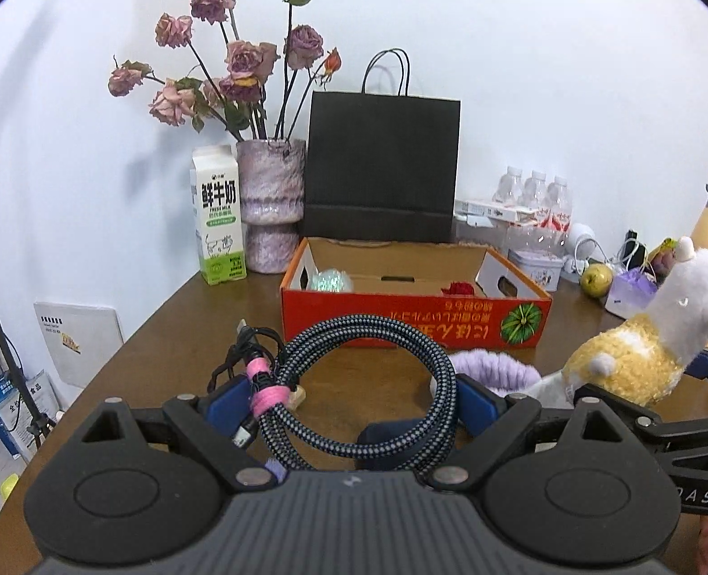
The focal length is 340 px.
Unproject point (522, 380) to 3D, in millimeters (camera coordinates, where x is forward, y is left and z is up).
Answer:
(241, -137, -75)

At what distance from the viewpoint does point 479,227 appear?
564mm

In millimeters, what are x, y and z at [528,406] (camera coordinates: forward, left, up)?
(86, -52, -35)

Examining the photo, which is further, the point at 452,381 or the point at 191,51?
the point at 191,51

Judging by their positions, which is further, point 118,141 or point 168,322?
point 118,141

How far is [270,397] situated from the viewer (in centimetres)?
13.0

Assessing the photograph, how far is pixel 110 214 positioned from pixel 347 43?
0.663 meters

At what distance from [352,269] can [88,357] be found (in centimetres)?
89.6

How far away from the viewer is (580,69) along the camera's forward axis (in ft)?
1.703

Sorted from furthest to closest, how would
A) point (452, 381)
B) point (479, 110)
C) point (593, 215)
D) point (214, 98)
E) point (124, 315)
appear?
point (124, 315)
point (593, 215)
point (479, 110)
point (214, 98)
point (452, 381)

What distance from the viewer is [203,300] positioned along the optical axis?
48.1 centimetres

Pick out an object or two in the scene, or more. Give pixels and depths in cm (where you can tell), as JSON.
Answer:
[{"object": "dark blue pouch", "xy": [389, 434]}, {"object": "coiled black braided cable", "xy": [413, 351]}, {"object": "brown table", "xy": [174, 337], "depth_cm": 38.0}, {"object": "shiny ball", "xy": [329, 280], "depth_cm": 44.1}, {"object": "purple headband", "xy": [494, 370], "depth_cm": 25.7}, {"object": "milk carton", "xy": [217, 216], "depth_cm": 50.5}]

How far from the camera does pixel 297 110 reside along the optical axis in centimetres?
58.5

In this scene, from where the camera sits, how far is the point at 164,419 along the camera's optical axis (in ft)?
0.264

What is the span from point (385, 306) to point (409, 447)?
0.243m

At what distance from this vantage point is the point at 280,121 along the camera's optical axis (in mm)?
484

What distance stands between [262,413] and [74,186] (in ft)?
2.947

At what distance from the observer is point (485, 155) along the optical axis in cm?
61.7
